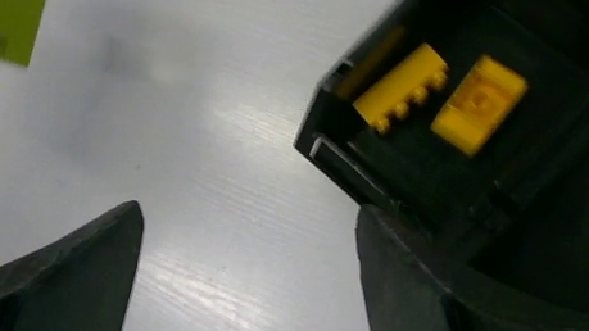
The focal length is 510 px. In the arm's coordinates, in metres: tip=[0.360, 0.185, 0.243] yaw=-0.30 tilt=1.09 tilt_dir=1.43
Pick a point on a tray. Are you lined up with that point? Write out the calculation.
Tray: at (322, 144)
Going straight down, the gripper lands at: (352, 234)
Offset right in the image ≈ -0.011 m
Offset up in the image ≈ 0.056 m
Image right, in the arm's axes = (cos(yaw), sin(yaw)) = (cos(-0.30), sin(-0.30)) = (0.955, -0.296)
Image up, in the arm's axes = (-sin(yaw), cos(yaw)) = (0.296, 0.955)
Move = offset right · image right + offset up · image up = -0.011 · (0.955, -0.296) + 0.056 · (0.296, 0.955) = (0.006, 0.057) m
Target = tip + move = (0.360, 0.185) + (0.006, 0.057) = (0.366, 0.242) m
Length of the move = √(0.006² + 0.057²) = 0.057 m
Lined up (within 0.02 m)? 0.057 ≥ 0.02, so no
